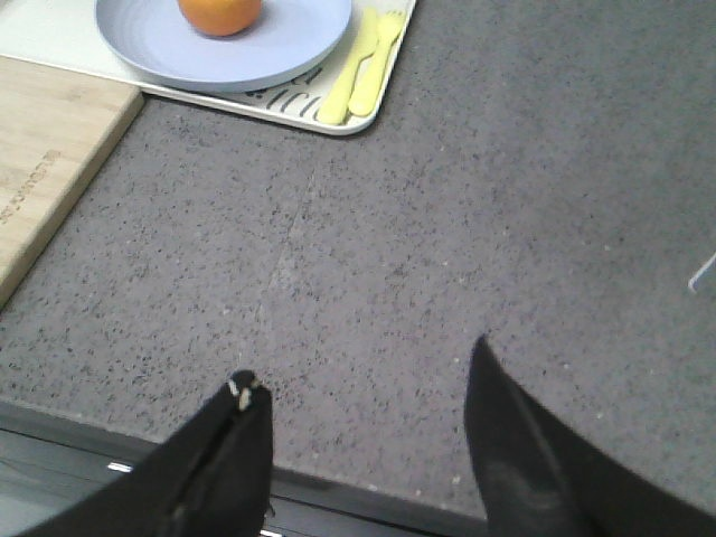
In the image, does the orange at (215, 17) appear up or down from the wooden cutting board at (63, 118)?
up
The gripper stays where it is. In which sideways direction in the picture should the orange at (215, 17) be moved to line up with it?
right
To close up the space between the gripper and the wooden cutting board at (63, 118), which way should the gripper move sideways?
left
